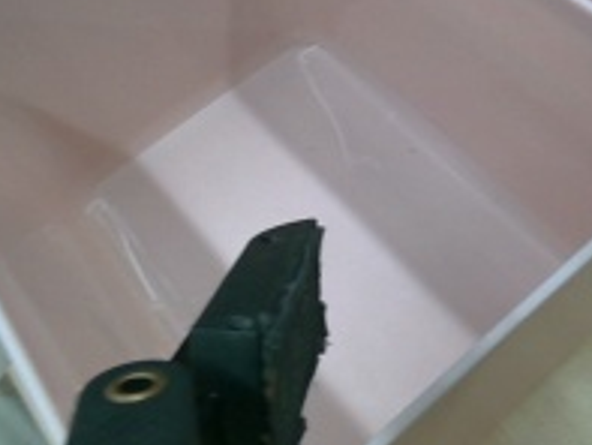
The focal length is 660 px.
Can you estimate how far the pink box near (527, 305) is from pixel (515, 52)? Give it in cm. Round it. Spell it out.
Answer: Ten centimetres.
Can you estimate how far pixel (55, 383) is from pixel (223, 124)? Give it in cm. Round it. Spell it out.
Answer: Twenty centimetres.
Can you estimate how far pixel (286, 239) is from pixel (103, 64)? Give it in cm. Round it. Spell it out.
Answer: Twenty-two centimetres.
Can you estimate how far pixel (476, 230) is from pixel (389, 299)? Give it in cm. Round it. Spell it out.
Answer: Five centimetres.
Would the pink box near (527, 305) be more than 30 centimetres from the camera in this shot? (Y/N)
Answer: N.
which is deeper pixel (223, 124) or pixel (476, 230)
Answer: Pixel (223, 124).
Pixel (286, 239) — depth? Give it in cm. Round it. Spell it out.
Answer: Ten centimetres.
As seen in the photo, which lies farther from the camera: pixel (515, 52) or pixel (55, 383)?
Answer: Pixel (515, 52).
